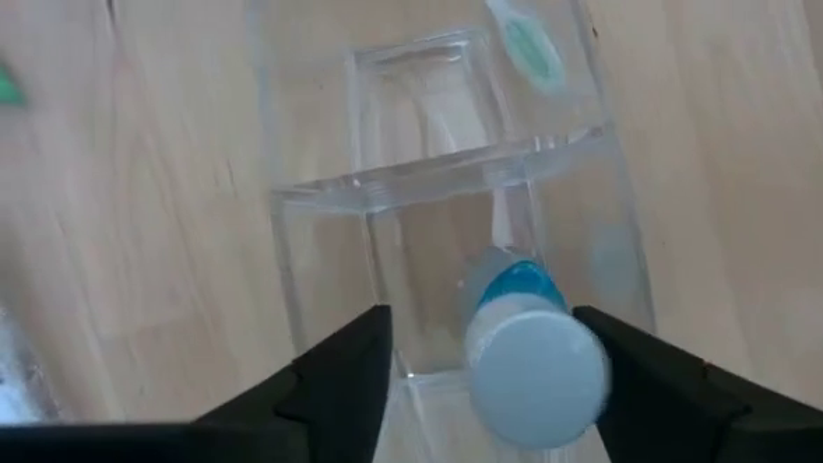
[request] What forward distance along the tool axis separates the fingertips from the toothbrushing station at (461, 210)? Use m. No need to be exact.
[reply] 0.07 meters
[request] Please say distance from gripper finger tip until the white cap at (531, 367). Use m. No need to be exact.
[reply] 0.03 meters
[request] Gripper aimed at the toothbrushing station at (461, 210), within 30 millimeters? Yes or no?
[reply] yes
